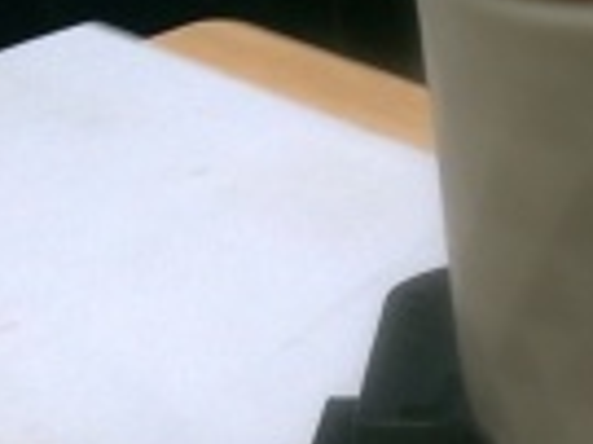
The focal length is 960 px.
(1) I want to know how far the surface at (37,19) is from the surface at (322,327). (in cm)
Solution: approx 113.8 cm
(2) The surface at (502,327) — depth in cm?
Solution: The depth is 7.1 cm.
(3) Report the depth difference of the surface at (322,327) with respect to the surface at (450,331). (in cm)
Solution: Something like 25.7 cm.
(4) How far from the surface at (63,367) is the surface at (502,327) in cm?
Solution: Just about 28.1 cm.
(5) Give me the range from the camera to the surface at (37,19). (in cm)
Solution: The camera is 139.3 cm from the surface at (37,19).
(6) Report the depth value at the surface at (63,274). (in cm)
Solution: Looks like 37.9 cm.
